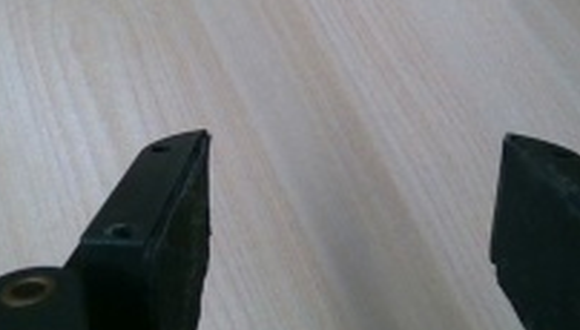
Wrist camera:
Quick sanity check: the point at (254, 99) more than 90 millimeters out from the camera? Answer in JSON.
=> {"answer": true}
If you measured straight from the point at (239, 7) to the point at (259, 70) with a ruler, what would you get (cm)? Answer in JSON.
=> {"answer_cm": 2.2}
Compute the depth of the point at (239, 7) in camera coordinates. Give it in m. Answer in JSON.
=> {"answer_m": 0.190}
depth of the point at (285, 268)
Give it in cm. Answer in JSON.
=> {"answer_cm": 17.0}
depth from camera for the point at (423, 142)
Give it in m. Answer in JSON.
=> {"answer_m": 0.174}
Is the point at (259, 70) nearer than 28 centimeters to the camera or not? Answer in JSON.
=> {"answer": true}
